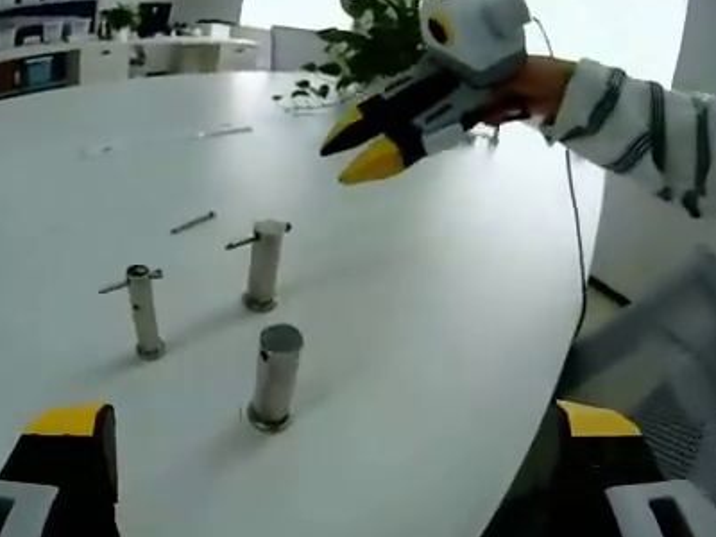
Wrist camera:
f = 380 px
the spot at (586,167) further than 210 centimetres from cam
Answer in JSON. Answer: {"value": false}
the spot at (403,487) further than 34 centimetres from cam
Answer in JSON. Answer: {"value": false}
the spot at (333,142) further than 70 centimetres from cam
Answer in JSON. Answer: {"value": false}
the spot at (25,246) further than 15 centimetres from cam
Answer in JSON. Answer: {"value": true}
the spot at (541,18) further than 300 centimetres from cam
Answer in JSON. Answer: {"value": false}
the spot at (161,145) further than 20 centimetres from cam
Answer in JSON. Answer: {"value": true}
